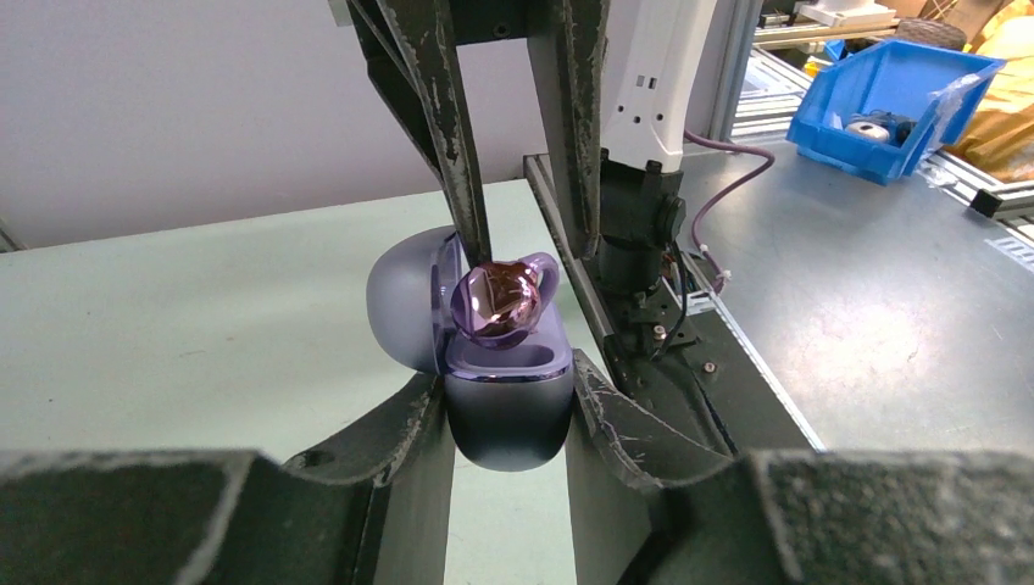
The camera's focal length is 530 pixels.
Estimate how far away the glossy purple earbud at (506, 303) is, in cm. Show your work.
Physical size ~ 1.8 cm
Edges: (499, 262), (515, 345)
Size in pixels = sqrt((515 - 499)**2 + (345 - 262)**2) = 85 px
Depth = focal length * physical size / size in pixels = 530 * 1.8 / 85 = 11.2 cm
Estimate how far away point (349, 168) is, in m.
0.739
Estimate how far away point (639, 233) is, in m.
0.459
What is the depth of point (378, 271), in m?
0.109
